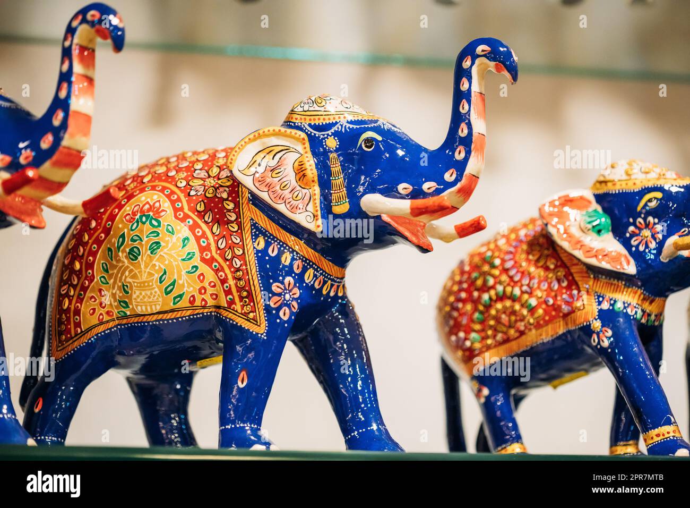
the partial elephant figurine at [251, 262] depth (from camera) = 0.540 meters
